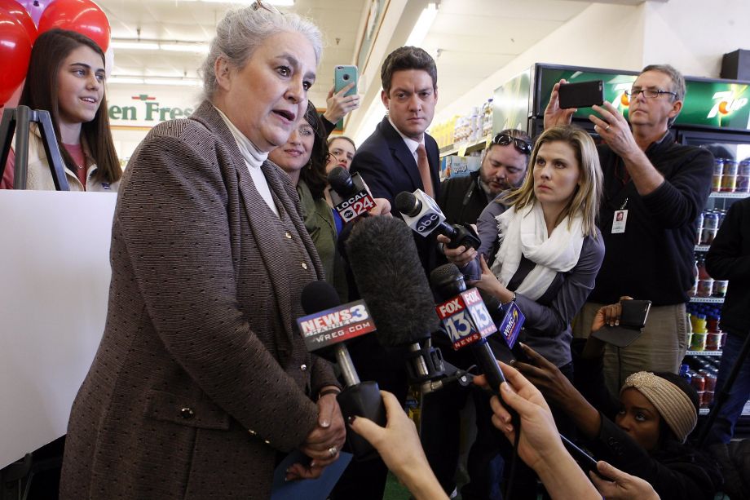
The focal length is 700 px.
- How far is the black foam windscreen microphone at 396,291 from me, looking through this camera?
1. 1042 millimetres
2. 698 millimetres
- 1
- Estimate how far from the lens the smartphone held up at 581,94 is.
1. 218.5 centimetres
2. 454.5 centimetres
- 1
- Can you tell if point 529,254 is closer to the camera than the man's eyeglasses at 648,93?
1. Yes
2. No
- 1
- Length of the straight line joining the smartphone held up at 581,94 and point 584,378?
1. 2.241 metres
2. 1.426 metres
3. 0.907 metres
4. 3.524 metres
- 3
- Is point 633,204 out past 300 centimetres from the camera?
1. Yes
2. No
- 2
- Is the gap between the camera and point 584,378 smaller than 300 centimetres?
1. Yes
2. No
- 1
